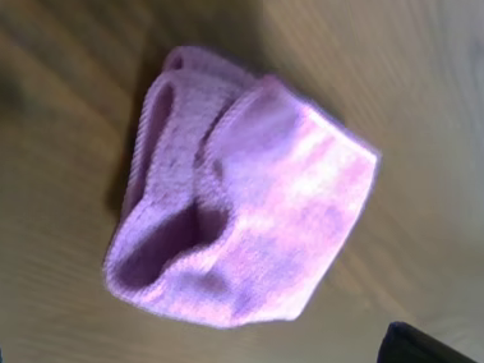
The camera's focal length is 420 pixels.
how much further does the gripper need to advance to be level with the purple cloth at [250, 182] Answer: 9.9 cm
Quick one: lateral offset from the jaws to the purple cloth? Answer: 3.1 cm right
